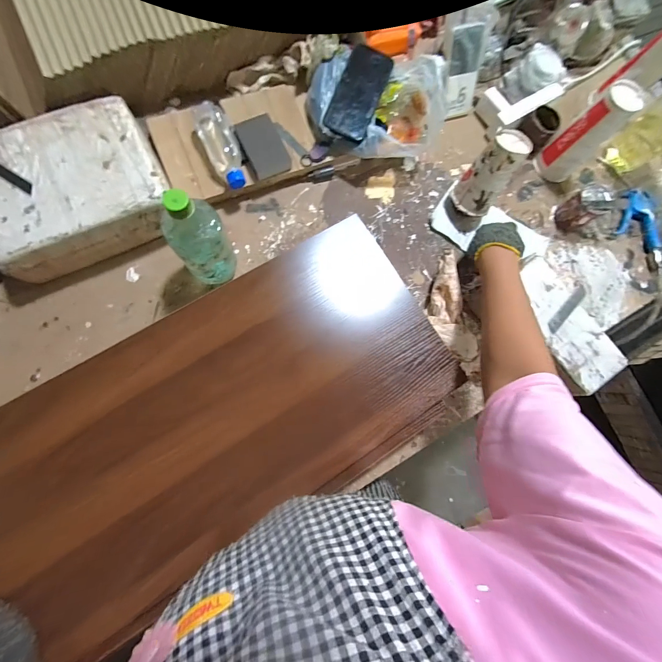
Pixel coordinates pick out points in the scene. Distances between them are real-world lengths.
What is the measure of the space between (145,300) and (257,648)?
1.681 feet

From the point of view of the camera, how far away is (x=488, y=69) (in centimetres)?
70.2

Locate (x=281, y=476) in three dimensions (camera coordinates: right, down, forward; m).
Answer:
(-0.070, 0.207, 0.458)

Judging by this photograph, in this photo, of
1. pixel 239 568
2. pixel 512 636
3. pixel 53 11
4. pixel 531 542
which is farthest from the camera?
pixel 53 11

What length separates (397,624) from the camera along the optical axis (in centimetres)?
19.1

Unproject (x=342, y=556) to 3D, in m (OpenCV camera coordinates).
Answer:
(0.009, 0.167, 0.238)

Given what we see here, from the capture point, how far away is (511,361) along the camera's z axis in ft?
1.27

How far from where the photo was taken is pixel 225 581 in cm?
26.4

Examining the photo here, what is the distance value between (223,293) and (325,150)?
1.100 ft

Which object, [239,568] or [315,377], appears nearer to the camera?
[239,568]

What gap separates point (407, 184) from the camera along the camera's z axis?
25.86 inches

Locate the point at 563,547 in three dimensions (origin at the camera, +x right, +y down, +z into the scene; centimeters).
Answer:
(14.9, 14.0, 20.7)

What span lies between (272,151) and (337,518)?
580mm

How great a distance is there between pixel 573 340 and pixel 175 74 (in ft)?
2.63

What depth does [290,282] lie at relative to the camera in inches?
19.00

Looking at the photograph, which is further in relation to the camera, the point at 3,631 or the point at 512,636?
the point at 3,631

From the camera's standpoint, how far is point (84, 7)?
0.48 m

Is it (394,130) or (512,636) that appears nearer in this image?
(512,636)

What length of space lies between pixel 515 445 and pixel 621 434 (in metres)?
1.50

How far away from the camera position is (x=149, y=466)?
0.44 meters

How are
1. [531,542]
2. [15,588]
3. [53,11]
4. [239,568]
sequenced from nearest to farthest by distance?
[531,542], [239,568], [15,588], [53,11]

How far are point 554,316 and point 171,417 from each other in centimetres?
59.8

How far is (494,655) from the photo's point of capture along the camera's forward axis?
167mm
